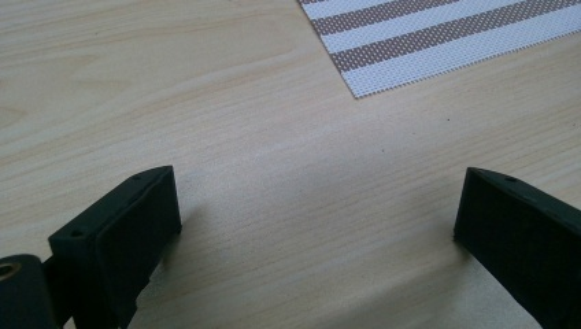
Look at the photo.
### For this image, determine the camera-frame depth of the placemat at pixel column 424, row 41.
Approximately 13.5 cm

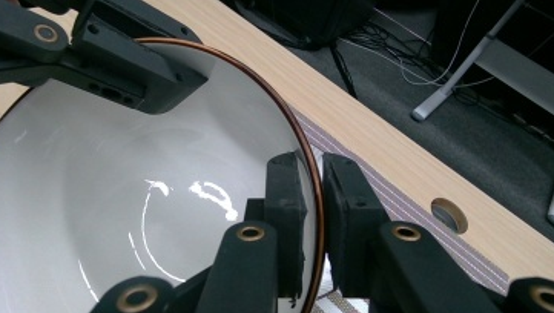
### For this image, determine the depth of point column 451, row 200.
Approximately 41.7 cm

